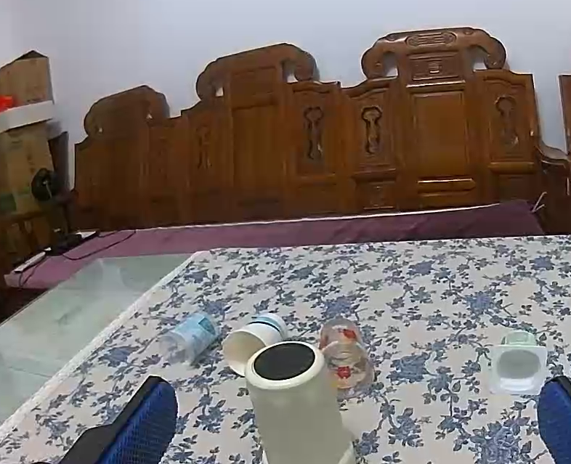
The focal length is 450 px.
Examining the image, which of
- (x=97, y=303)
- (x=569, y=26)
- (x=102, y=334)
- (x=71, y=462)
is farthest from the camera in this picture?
(x=569, y=26)

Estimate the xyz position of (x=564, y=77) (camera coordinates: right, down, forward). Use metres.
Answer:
(0.967, -0.575, 1.300)

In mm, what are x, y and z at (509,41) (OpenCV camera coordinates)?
(778, -709, 1364)

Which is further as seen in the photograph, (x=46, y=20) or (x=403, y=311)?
(x=46, y=20)

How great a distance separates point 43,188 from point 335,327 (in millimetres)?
1864

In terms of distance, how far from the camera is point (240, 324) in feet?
2.391

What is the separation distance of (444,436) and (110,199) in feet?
6.594

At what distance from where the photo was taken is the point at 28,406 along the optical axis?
1.887ft

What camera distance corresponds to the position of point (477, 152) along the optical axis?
1449mm

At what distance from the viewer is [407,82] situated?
4.976 feet

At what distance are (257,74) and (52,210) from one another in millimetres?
1202

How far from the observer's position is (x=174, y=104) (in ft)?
6.341

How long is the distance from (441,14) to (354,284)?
117.9 cm

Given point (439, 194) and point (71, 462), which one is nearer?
point (71, 462)

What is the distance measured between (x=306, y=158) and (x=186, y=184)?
0.560 metres

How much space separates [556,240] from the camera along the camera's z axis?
0.803 metres

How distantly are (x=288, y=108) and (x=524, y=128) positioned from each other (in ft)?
2.912

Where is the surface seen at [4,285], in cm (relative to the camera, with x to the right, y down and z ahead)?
(-123.8, 20.8, 166.6)

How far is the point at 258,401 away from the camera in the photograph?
1.148 ft

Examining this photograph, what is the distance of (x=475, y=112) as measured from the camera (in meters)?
1.437

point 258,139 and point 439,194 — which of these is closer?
point 439,194

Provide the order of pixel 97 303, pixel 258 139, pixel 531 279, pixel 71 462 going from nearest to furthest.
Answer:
pixel 71 462, pixel 531 279, pixel 97 303, pixel 258 139

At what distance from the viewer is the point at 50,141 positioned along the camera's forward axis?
2.231m
